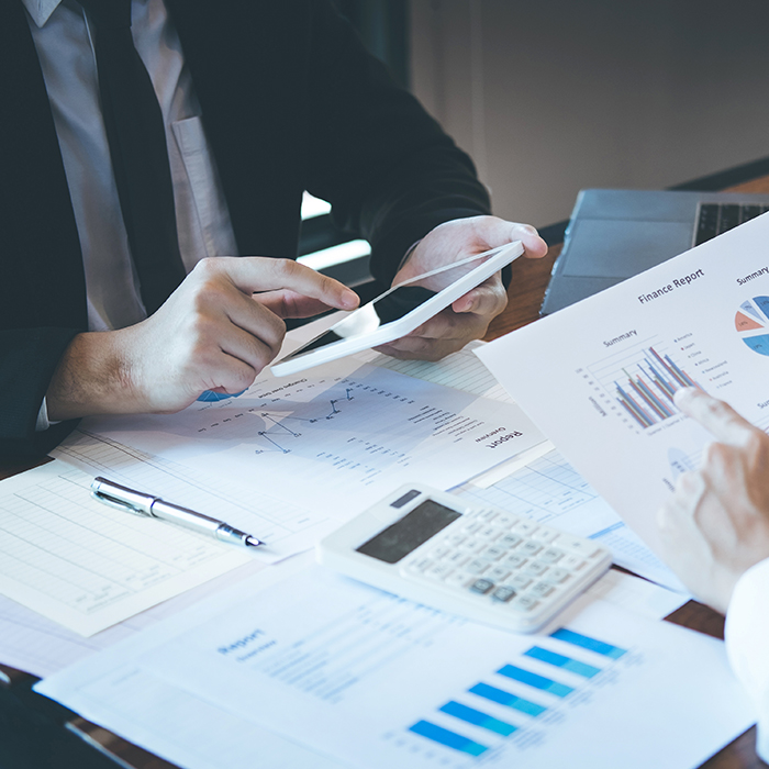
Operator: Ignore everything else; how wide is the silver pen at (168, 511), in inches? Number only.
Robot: 0.4
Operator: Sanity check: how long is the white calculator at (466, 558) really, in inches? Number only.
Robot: 6.6
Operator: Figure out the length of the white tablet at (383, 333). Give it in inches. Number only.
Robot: 8.3
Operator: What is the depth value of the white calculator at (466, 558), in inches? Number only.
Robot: 31.5
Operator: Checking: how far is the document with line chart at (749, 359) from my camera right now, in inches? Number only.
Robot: 35.1
